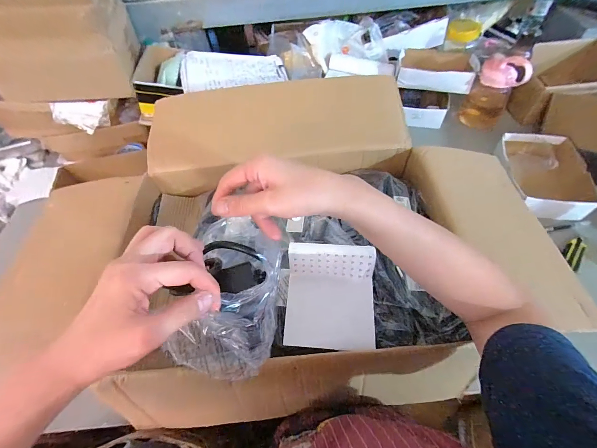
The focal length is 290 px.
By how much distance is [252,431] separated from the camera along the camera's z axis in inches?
19.35

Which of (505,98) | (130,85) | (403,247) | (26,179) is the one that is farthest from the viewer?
(26,179)

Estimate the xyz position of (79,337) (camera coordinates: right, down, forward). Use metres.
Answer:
(-0.161, 0.083, 0.210)

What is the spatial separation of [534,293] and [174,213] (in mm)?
710

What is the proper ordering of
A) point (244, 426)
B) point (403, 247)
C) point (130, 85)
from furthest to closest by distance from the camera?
point (130, 85) > point (244, 426) > point (403, 247)

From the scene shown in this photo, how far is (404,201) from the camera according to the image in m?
0.542

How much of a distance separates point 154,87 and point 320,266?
2.441 feet

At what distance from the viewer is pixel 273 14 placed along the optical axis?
95.3 cm

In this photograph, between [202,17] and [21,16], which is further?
[202,17]

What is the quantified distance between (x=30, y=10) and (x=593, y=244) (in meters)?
1.343

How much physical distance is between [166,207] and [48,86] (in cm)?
47.7

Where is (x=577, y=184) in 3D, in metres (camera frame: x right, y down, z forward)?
(0.718, -0.102, 0.736)

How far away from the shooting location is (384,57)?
1.003 meters

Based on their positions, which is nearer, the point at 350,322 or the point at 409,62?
the point at 350,322

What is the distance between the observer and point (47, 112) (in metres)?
0.775

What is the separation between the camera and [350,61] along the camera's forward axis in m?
0.974

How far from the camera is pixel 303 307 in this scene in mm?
416

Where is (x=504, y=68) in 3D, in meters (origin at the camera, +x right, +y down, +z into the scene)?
(0.587, -0.442, 0.815)

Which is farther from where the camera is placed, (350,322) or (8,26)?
(8,26)

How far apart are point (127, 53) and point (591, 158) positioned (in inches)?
50.00

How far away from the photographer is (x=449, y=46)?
1.095 metres

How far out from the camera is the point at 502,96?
2.815 ft

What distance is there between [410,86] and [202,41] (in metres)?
0.692
